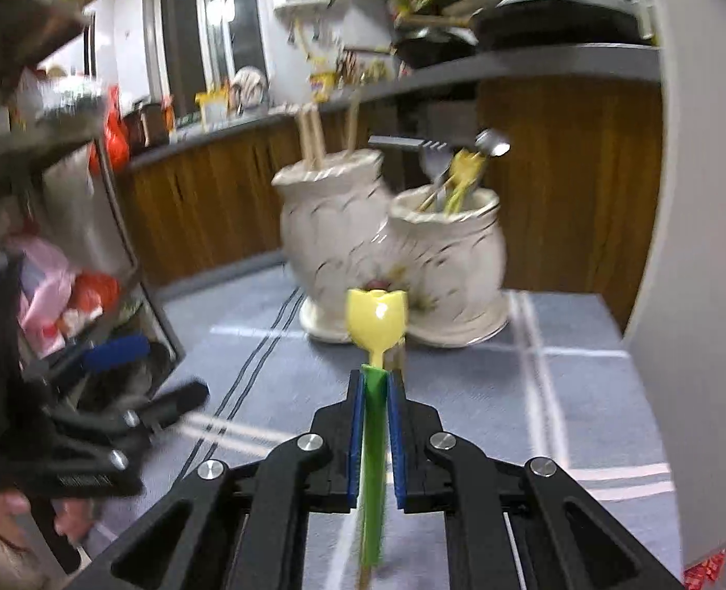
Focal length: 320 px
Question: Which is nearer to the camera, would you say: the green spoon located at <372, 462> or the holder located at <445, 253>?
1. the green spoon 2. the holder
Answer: 1

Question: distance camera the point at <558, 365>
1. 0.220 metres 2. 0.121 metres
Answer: 1

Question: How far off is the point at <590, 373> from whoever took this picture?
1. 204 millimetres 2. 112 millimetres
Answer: 1

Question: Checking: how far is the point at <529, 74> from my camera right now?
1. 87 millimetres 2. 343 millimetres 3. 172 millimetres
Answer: 2

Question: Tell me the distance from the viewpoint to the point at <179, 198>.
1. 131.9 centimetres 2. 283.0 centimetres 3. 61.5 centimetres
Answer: 1

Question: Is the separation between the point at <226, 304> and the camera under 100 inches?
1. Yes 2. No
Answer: 1

